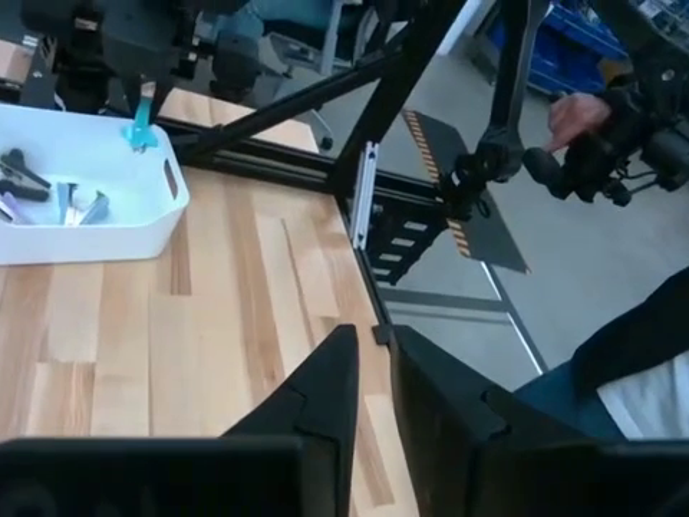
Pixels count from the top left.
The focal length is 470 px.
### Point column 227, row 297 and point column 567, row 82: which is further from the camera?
point column 567, row 82

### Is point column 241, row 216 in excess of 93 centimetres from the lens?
nope

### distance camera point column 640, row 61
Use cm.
about 53.0 centimetres

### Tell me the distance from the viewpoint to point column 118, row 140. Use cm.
about 50.5 centimetres

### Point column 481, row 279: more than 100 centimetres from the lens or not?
yep

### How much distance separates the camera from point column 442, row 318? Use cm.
about 207.3 centimetres

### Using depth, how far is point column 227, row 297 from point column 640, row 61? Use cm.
about 53.5 centimetres

